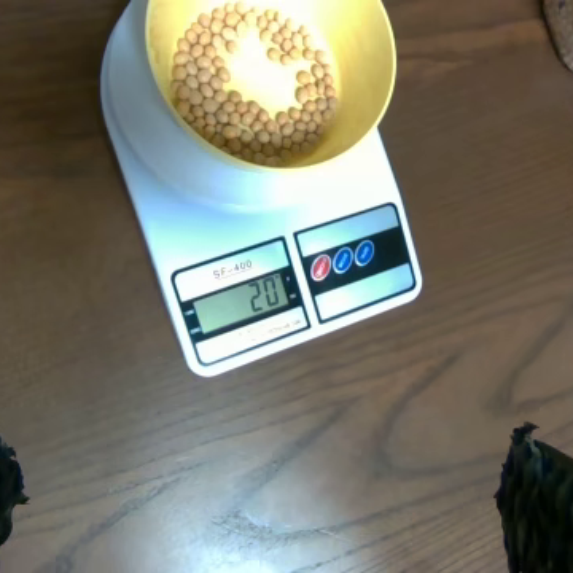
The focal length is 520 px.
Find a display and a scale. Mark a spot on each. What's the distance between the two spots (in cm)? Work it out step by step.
Display: pixel (253, 296), depth ≈ 29.1 cm
Scale: pixel (282, 249), depth ≈ 29.4 cm
Gap in the image plane ≈ 3.2 cm
Depth gap = 29.4 - 29.1 = 0.3 cm
Distance = √(gap in the image plane² + depth gap²) = √(3.2² + 0.3²) = 3.2 cm
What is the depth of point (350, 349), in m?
0.322
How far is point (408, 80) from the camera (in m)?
0.345
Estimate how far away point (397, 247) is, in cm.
31.3
